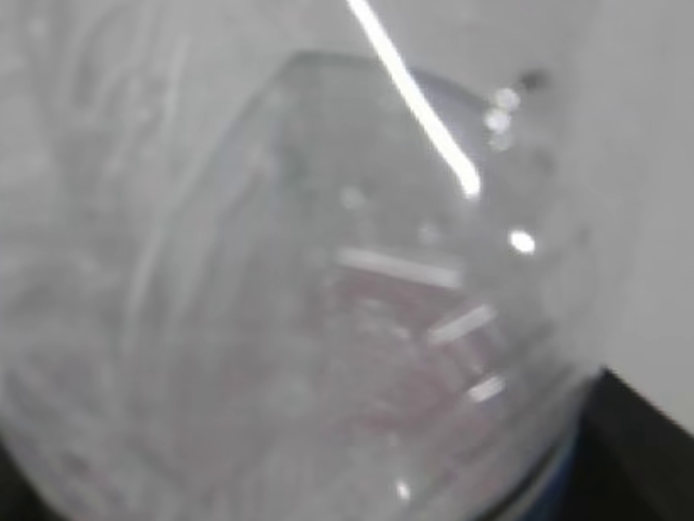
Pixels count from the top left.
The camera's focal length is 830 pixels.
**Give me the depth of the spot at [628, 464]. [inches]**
3.3 inches.

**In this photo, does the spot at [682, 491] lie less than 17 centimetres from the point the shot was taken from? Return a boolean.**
True

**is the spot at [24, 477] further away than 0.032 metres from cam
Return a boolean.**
True

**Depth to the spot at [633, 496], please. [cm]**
7.9 centimetres.

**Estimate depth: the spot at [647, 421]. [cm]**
9.2 centimetres.

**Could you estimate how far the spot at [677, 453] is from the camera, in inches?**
3.4 inches.

